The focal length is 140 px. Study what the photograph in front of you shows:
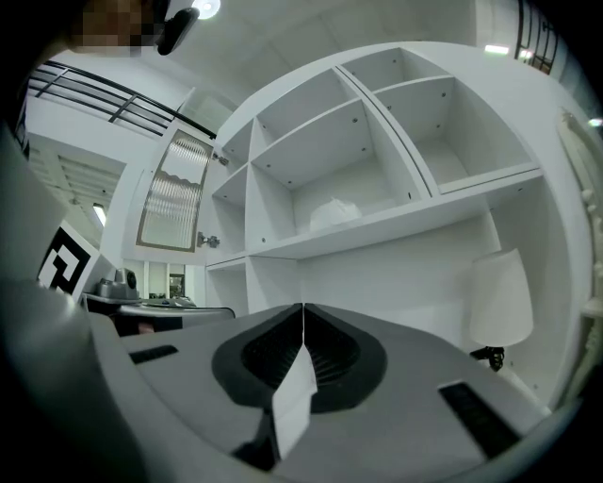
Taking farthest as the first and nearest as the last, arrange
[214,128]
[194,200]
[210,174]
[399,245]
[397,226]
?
[214,128] > [210,174] > [194,200] > [399,245] > [397,226]

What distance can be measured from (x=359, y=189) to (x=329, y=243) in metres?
0.276

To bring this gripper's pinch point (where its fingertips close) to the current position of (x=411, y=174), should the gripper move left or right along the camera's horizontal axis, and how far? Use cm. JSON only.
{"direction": "right", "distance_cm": 18.8}

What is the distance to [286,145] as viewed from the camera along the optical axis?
15.90 inches

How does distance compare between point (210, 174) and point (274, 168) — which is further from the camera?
point (210, 174)

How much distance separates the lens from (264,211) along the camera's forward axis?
45.8 cm

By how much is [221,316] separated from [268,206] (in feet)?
1.328

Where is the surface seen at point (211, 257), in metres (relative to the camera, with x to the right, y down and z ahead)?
(-0.380, 0.081, 0.531)

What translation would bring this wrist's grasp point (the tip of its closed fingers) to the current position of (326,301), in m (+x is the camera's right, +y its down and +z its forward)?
(0.095, 0.182, 0.387)

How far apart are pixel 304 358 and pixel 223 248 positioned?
22.23 inches

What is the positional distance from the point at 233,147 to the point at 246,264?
719 millimetres

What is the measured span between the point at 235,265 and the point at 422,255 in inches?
22.86

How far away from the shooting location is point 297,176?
1.837 feet

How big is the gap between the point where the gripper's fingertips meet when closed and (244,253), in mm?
307

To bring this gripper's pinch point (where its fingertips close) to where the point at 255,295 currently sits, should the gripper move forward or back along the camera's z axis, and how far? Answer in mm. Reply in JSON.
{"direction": "forward", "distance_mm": 242}

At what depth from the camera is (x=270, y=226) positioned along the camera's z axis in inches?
18.48

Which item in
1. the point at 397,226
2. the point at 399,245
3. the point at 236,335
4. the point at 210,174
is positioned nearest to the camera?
the point at 236,335

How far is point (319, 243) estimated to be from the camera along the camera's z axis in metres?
0.329

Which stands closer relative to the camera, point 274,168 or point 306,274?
point 274,168

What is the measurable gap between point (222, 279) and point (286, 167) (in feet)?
1.715

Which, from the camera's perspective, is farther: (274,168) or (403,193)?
(274,168)

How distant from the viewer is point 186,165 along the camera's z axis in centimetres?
49.2

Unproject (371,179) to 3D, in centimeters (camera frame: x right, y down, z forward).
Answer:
(24.8, -20.8, 46.0)

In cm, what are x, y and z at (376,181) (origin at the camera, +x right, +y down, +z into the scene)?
(26.1, -19.8, 45.0)

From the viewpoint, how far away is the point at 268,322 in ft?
0.246

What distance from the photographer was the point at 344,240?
12.68 inches

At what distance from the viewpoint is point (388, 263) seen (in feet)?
1.339
